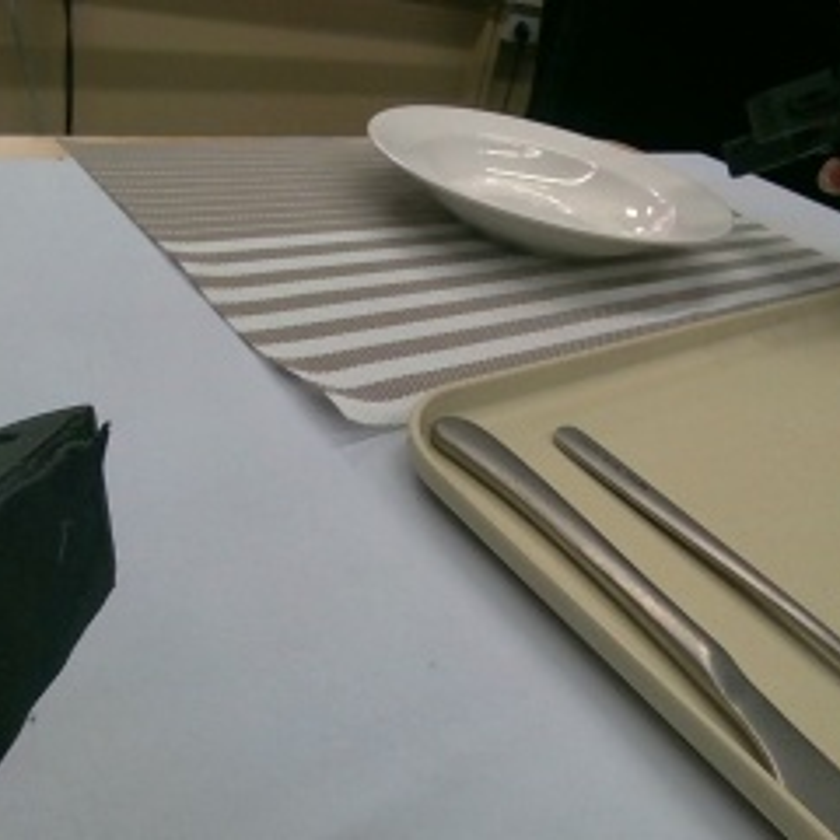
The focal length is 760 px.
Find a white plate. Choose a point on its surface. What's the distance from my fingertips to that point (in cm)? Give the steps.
Where the fingertips would meet: at (466, 470), depth ≈ 11.4 cm
White plate: at (565, 194), depth ≈ 49.5 cm
Forward = object depth - fingertip depth = 49.5 - 11.4 = 38.1 cm
Right of the fingertips ≈ 9.7 cm
Down from the fingertips ≈ -15.5 cm
Distance = √(forward² + right² + down²) = √(38.1² + 9.7² + (-15.5)²) = 42.3 cm
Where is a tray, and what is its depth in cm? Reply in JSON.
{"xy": [740, 404], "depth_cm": 31.4}
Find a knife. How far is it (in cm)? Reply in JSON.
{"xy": [792, 757], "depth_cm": 16.5}
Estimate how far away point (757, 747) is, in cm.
16.6
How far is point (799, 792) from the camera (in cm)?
15.7
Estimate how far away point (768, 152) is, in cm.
42.2
